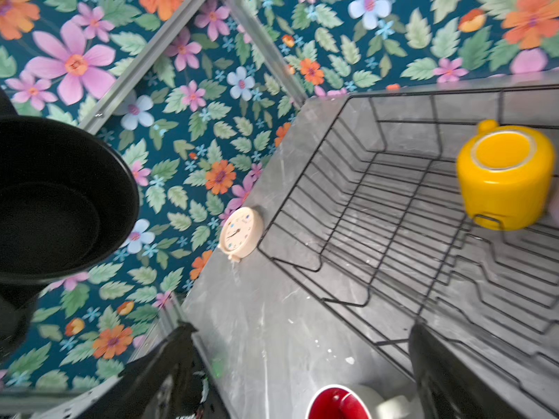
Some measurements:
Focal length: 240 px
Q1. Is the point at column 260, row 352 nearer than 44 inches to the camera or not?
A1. Yes.

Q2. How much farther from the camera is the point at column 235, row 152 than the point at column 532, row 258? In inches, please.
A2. 20.0 inches.

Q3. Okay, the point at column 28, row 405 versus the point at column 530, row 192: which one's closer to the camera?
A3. The point at column 530, row 192.

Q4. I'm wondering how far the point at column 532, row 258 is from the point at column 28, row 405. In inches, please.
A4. 39.1 inches.

